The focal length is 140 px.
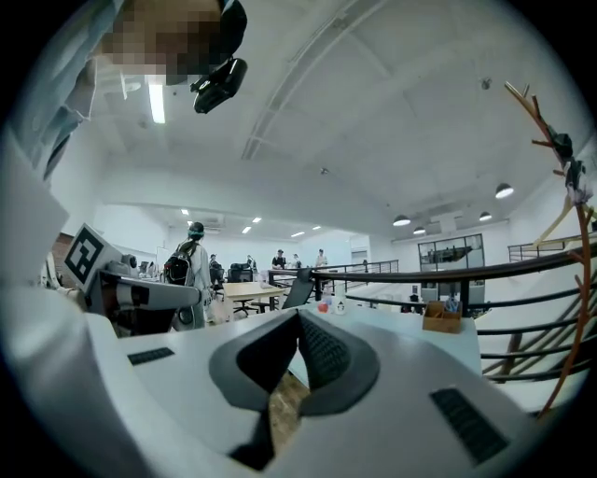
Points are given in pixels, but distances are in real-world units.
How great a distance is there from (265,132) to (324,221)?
2630 millimetres

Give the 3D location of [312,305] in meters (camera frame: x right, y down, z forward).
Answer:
(0.104, 0.577, 1.188)

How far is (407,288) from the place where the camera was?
6228 millimetres

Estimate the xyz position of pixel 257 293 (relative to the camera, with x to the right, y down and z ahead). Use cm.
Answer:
(-60.7, 74.7, 188.8)

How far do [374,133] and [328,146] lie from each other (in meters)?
1.00

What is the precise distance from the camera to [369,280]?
1.10 metres

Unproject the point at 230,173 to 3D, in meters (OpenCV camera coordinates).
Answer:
(-1.516, -1.489, 2.695)

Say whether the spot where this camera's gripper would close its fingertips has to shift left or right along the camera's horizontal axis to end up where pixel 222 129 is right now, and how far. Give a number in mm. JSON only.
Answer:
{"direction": "left", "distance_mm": 1433}

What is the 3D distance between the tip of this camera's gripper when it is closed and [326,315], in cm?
98.8

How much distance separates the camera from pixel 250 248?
20.841 feet

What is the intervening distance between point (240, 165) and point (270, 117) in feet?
4.39

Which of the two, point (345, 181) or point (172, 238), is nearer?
point (345, 181)

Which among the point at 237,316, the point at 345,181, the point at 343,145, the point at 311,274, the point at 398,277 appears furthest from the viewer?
the point at 345,181

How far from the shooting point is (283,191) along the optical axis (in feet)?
10.77

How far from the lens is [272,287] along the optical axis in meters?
2.27

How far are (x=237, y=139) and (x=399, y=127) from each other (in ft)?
10.54

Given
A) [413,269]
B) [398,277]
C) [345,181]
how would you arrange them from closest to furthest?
[398,277]
[345,181]
[413,269]

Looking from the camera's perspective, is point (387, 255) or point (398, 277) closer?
point (398, 277)

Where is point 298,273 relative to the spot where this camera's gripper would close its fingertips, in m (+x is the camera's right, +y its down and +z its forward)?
(-0.011, 0.352, 1.652)

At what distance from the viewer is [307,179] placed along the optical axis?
3573 mm

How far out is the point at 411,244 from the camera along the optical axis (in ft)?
16.59

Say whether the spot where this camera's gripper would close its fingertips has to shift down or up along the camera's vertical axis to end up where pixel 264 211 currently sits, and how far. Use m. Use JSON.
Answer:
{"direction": "up", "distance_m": 0.730}

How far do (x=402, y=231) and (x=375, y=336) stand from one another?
6643mm

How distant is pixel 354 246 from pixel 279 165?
417.5 cm

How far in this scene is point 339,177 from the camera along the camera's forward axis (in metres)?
3.74

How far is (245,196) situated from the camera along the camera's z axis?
286.5cm

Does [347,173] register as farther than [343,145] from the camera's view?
Yes
